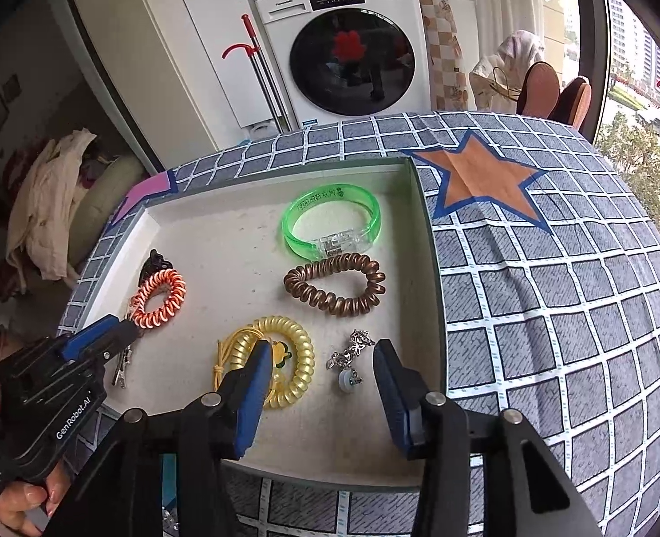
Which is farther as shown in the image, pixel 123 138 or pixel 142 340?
pixel 123 138

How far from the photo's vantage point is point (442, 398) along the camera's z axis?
0.074 metres

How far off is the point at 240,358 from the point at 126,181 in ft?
3.456

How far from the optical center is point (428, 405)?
7.1 centimetres

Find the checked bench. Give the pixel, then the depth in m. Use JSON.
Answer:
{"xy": [551, 309], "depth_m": 0.131}

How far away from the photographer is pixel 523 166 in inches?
8.40

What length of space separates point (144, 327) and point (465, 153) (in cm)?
33.6

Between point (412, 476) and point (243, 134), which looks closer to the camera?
point (412, 476)

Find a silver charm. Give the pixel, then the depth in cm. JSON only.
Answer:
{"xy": [349, 360], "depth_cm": 14.3}

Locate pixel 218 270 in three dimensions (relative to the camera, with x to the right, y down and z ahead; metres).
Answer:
(-0.090, 0.001, 0.208)

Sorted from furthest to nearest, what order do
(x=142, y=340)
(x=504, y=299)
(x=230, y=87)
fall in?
(x=230, y=87), (x=142, y=340), (x=504, y=299)

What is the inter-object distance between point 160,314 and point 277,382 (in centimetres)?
11.2

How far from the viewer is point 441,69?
875 millimetres

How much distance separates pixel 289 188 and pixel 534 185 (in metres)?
0.230

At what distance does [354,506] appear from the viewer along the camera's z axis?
3.82 inches

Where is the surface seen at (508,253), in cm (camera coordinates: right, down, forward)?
(12.6, -1.2, 16.3)

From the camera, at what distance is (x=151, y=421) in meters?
0.063

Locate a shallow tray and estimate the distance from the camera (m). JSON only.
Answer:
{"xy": [427, 242], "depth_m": 0.149}

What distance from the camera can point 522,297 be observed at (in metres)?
0.142

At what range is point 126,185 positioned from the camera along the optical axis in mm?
798
